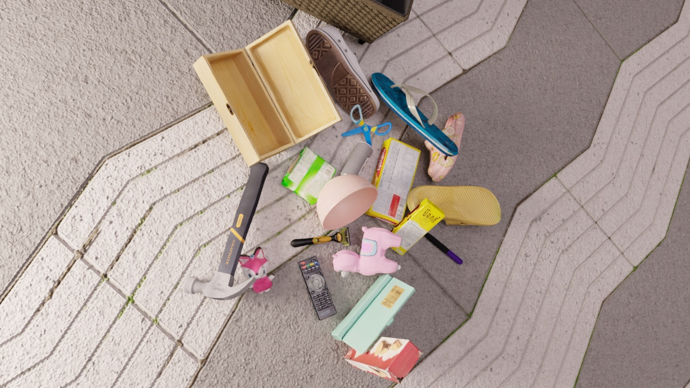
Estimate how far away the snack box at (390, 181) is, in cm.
122.3
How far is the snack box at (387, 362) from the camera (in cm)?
102.7
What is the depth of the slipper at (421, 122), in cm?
119.7
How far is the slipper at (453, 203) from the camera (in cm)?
125.3
